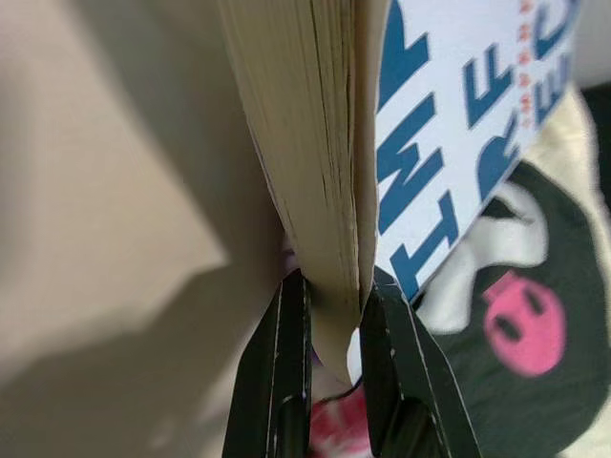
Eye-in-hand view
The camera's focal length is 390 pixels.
Camera-wise, the surface at [551, 197] or the page block at pixel [305, 142], which is closer? Answer: It looks like the page block at pixel [305, 142] is nearer.
Camera-wise, the surface at [205, 166] or the surface at [413, 412], which is closer? Answer: It looks like the surface at [413, 412] is nearer.
Camera-wise, the surface at [250, 421] or the surface at [461, 193], which is closer? Answer: It looks like the surface at [250, 421] is nearer.
the depth at the surface at [342, 267]? Answer: Depth: 80 mm.
Estimate the distance between the camera and the surface at [57, 161]. Answer: 76 mm, roughly.
distance the surface at [461, 193] and the page block at pixel [305, 142] Answer: That's roughly 94 mm.
Kindly provide the distance between the surface at [342, 267] and the surface at [250, 421]. Answer: The distance is about 33 mm.
